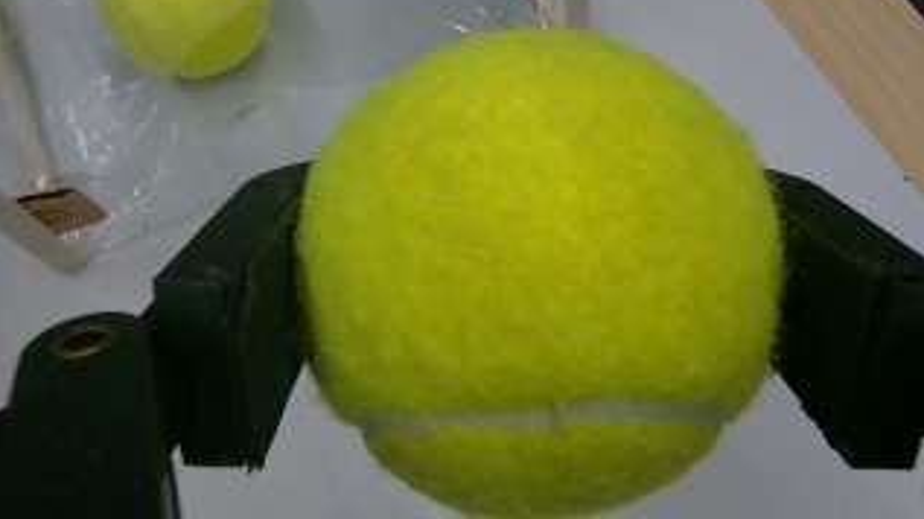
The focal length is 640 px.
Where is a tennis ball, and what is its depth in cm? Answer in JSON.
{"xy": [537, 231], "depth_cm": 6.7}
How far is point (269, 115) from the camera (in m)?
0.288
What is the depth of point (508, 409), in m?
0.067
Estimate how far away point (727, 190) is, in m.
0.075
